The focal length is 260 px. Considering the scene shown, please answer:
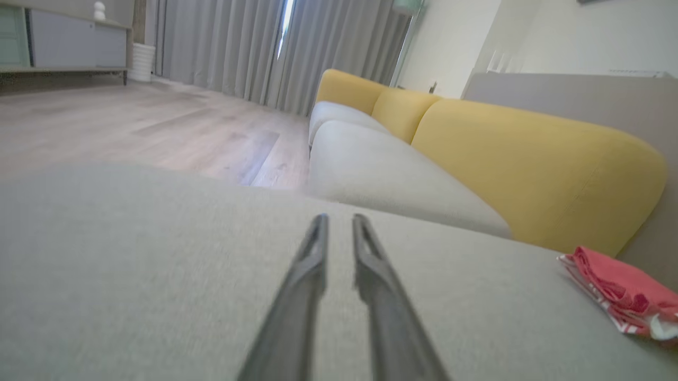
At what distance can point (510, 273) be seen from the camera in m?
0.368

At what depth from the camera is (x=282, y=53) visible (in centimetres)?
323.4

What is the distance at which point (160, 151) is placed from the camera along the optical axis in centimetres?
129.3

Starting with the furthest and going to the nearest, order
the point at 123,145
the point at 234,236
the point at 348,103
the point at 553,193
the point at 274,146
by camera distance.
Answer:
the point at 348,103
the point at 274,146
the point at 123,145
the point at 553,193
the point at 234,236

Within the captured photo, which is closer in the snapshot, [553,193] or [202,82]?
[553,193]

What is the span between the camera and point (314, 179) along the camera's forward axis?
0.890 m

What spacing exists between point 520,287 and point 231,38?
3.804 meters

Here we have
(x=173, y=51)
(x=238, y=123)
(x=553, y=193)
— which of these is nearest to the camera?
(x=553, y=193)

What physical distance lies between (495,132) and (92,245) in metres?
1.150

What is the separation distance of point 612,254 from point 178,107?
271.9 centimetres

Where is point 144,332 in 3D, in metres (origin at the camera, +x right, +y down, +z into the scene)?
(-0.127, 0.086, 0.164)

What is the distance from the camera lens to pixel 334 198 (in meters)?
0.650

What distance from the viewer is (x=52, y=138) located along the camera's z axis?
107.9 cm

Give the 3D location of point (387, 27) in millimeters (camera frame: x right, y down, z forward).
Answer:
(627, -2196, 3227)

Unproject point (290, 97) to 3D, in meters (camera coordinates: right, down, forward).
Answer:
(-0.639, -1.389, 3.459)

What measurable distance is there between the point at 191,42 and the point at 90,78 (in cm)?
131.5

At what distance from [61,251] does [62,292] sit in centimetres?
5.0

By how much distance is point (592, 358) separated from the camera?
254 millimetres

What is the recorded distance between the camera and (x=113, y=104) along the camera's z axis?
1715 millimetres

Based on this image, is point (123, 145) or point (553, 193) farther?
point (123, 145)

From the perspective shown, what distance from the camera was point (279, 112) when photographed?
127.92 inches

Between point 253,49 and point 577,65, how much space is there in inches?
125.87

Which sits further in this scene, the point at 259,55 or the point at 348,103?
the point at 259,55
